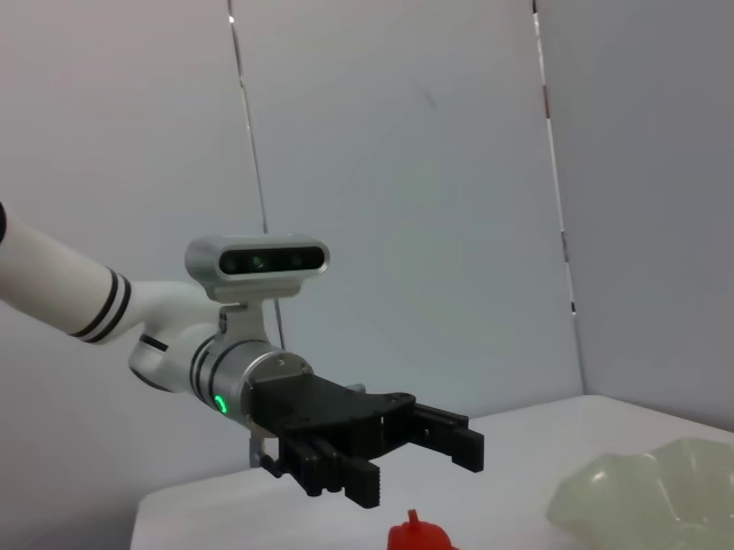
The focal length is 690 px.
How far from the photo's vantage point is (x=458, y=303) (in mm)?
910

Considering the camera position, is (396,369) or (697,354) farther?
(396,369)

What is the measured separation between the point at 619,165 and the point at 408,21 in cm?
31.5

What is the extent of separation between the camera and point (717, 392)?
75.2 centimetres

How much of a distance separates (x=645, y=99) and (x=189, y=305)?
54.6 cm

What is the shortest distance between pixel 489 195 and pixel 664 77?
0.841 ft

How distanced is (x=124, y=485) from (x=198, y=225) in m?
0.310

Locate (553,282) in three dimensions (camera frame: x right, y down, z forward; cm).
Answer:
(24.4, 0.8, 94.9)

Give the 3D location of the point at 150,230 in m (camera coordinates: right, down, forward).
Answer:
(-0.256, -0.052, 0.797)

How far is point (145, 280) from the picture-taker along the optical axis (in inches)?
31.37

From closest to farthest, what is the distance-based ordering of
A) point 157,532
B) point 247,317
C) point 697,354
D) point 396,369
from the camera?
1. point 247,317
2. point 157,532
3. point 697,354
4. point 396,369

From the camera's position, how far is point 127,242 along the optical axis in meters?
0.790

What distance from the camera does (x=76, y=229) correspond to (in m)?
0.774

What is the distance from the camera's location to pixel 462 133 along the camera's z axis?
35.50 inches

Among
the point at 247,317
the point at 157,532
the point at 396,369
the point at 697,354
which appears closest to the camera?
the point at 247,317

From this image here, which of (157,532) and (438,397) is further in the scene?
(438,397)

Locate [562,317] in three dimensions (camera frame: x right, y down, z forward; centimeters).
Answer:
(25.8, 5.7, 95.6)

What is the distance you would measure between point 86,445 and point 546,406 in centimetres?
57.2

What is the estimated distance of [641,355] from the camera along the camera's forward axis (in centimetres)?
85.3

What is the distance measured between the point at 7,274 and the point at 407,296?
52.3 cm

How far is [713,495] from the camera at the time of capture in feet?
1.676

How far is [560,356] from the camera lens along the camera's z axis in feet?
3.139

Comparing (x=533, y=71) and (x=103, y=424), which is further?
(x=533, y=71)
